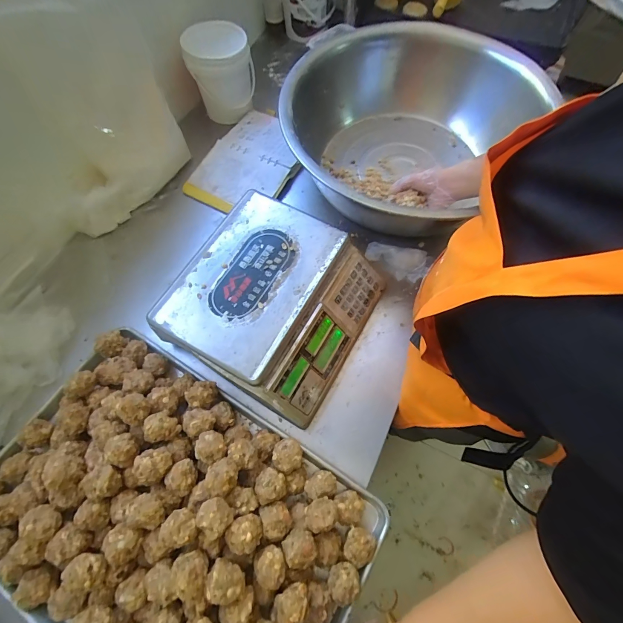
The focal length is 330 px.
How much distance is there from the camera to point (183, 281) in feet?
1.83

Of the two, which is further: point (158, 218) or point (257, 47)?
point (257, 47)

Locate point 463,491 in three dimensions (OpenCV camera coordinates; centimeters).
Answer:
(57.2, 68.0, 123.0)

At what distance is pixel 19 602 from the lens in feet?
1.49

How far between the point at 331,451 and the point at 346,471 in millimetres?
39

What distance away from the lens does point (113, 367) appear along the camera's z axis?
0.56 m

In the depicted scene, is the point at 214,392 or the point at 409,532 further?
the point at 409,532

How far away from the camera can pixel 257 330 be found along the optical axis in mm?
531

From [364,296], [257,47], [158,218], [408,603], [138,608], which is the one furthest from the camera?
[408,603]

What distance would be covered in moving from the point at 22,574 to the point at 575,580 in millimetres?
679

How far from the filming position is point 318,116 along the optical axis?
77.9 cm

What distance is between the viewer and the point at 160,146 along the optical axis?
740 mm

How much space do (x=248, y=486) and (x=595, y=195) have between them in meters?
0.53

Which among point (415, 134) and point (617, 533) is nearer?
point (617, 533)

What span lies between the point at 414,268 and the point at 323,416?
1.161 ft

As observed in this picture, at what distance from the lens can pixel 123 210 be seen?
0.76 meters

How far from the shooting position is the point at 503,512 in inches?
44.04

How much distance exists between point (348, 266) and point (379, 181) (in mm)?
307

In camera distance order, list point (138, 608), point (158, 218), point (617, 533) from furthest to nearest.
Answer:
point (158, 218)
point (138, 608)
point (617, 533)

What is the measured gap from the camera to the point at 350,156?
0.83 m

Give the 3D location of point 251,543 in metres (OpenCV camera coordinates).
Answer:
(-0.081, 0.312, 0.439)

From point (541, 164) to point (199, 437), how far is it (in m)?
0.53

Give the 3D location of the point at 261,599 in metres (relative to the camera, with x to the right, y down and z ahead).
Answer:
(-0.070, 0.405, 0.459)
